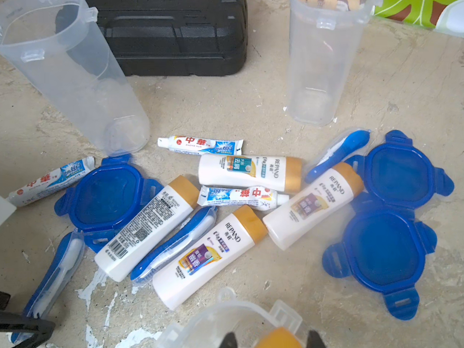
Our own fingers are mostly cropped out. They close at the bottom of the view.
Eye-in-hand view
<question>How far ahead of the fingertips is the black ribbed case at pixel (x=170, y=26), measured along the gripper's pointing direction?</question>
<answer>31.3 centimeters</answer>
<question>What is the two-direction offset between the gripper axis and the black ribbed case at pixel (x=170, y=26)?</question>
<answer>left: 12.9 centimeters and up: 13.9 centimeters</answer>
